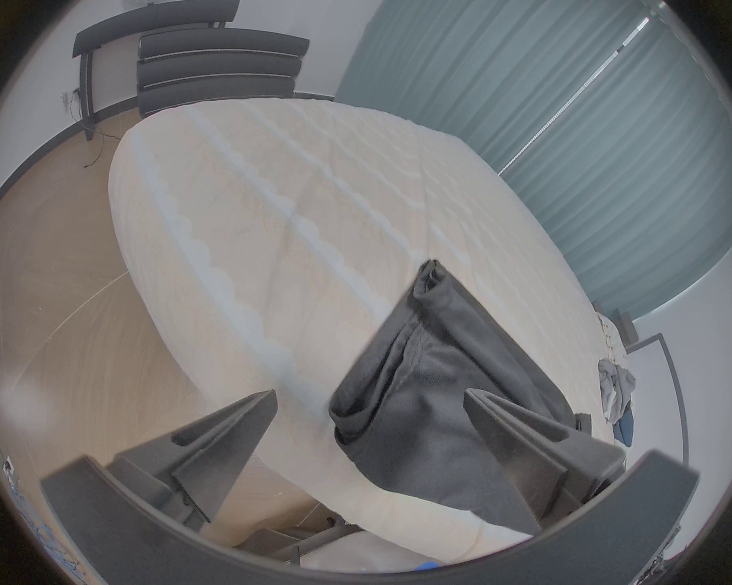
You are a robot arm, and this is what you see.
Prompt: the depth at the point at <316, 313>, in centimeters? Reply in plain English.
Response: Looking through the camera, the point at <316, 313> is about 12.8 cm away.

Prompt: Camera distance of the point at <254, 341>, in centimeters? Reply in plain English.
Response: The distance between the lens and the point at <254, 341> is 10.7 cm.

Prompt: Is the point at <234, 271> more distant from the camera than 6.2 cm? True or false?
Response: True

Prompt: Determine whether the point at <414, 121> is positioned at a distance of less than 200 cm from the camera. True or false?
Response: True

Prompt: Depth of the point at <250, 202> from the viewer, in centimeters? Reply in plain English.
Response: Measured from the camera, the point at <250, 202> is 14.3 cm away.

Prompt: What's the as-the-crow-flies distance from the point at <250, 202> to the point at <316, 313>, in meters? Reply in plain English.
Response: A straight line from the point at <250, 202> to the point at <316, 313> would be 0.105 m long.

